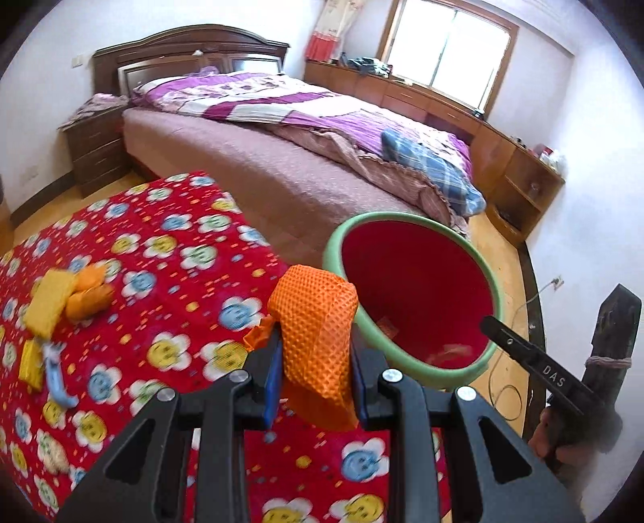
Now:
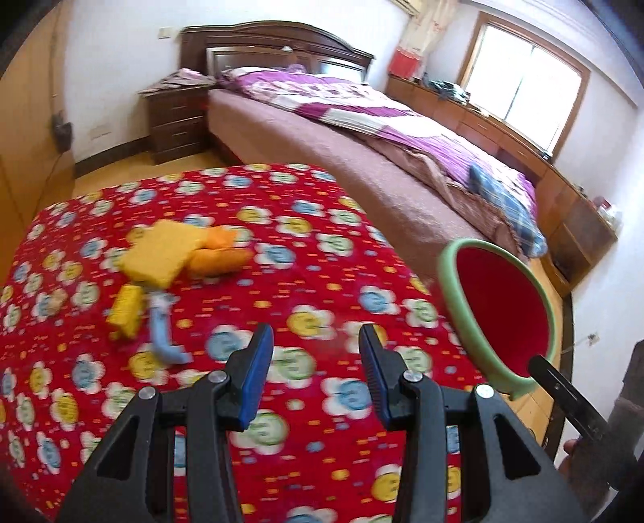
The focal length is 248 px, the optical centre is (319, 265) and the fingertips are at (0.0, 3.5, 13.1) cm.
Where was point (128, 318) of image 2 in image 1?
[29, 372]
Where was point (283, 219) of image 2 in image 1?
[151, 242]
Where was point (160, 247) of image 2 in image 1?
[43, 299]
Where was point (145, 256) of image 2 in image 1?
[35, 310]
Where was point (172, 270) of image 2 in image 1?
[52, 320]
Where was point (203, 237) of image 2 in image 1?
[75, 280]
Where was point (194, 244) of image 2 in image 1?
[65, 290]
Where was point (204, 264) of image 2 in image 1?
[75, 308]
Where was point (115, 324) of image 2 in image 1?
[23, 380]
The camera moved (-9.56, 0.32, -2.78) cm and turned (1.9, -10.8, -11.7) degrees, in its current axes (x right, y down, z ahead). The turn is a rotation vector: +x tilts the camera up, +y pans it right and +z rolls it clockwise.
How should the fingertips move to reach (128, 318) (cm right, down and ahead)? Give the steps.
In image 1: (29, 372)
Lens distortion: too large to triangulate
Estimated depth ≈ 15.3 cm
Right of the camera ≈ -15.4 cm
Down from the camera ≈ 4.2 cm
From the fingertips = (right, down, depth) - fingertips = (-15.4, 4.2, 15.3) - (0.0, 3.5, 13.1) = (-15.4, 0.7, 2.2) cm
Between the fingers? no
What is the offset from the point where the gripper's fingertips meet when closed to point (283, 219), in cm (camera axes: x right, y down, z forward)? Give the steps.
In image 1: (151, 242)
Lens distortion: too large to triangulate
Estimated depth ≈ 30.0 cm
Right of the camera = (x - centre x) * depth / focal length = (283 - 319) * 30.0 / 248 = -4.4 cm
Down from the camera = (y - centre y) * depth / focal length = (219 - 265) * 30.0 / 248 = -5.6 cm
From the fingertips = (right, down, depth) - fingertips = (-4.4, -5.6, 30.0) - (0.0, 3.5, 13.1) = (-4.4, -9.1, 16.9) cm
Between the fingers? no
